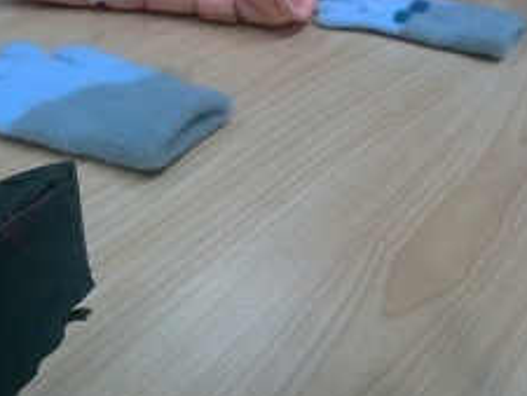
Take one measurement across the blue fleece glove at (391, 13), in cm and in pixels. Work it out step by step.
Real size ≈ 12.9 cm
Opposite edges: (320, 0), (520, 37)
Size in pixels = √((520 - 320)² + (37 - 0)²) = 203 px
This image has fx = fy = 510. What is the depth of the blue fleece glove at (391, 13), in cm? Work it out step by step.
Depth = focal length · real size / size in pixels = 510 · 12.9 / 203 = 32.4 cm
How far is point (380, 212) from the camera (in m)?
0.190
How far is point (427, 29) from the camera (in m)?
0.310
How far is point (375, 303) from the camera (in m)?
0.156
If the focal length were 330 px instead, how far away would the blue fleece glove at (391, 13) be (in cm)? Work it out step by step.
Depth = focal length · real size / size in pixels = 330 · 12.9 / 203 = 21.0 cm
